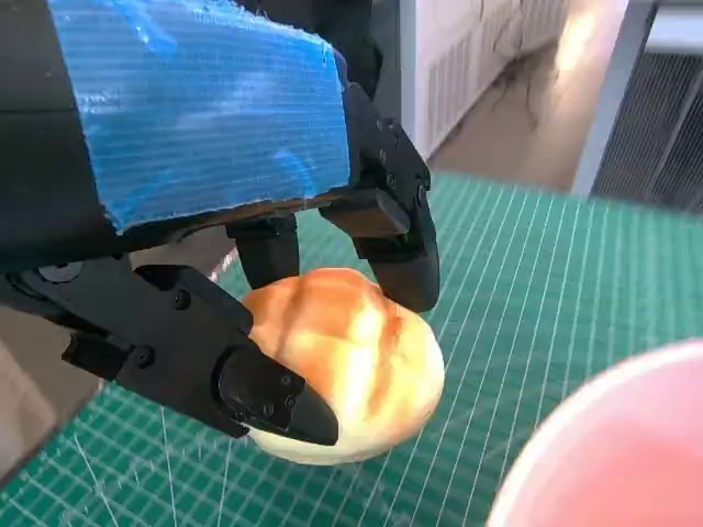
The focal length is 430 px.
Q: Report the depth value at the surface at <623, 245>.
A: Estimated at 0.286 metres.
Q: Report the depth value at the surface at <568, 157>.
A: Estimated at 1.715 metres.
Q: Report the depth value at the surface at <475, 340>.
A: Estimated at 0.237 metres.
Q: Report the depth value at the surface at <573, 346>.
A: Estimated at 0.230 metres.
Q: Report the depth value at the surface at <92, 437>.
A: Estimated at 0.210 metres.
